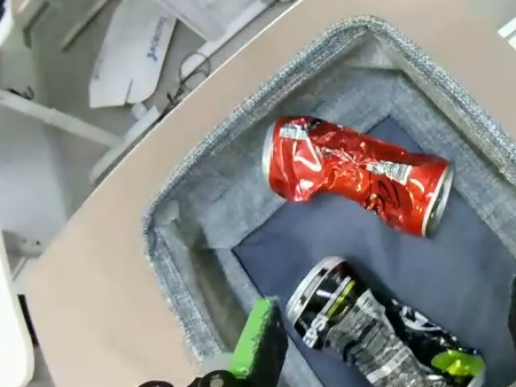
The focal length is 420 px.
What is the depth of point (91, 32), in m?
1.826
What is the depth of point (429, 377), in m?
0.225
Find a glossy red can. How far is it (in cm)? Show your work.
Location: (358, 172)
Edge pixels: (264, 148), (446, 199)
Apparent span = √((446 - 264)² + (199 - 148)²) = 189 px
Actual span ≈ 12.0 cm
Depth = focal length · actual span / apparent span = 420 · 12.0 / 189 = 26.7 cm
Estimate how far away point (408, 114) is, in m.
0.292
